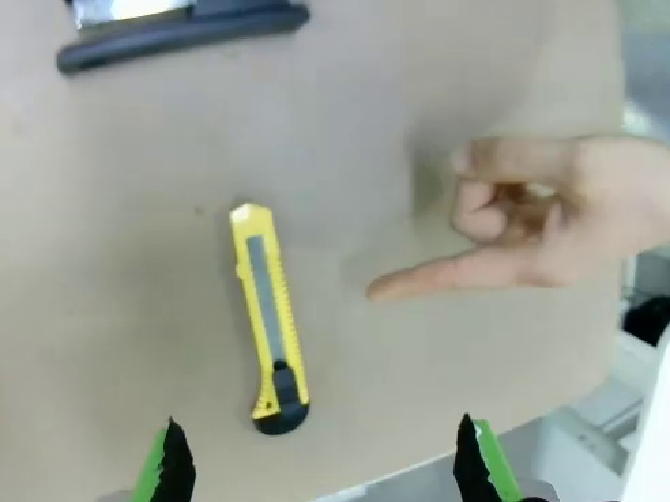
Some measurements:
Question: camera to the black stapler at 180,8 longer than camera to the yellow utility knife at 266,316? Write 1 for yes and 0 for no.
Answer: 0

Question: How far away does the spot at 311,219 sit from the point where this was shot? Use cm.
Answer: 27.8 cm, roughly.

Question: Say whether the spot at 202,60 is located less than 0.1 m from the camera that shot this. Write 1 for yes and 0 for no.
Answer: 0

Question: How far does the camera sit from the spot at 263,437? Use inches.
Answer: Approximately 11.9 in.

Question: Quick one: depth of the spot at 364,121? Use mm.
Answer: 275 mm or so.

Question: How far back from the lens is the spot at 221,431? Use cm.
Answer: 29.0 cm, roughly.

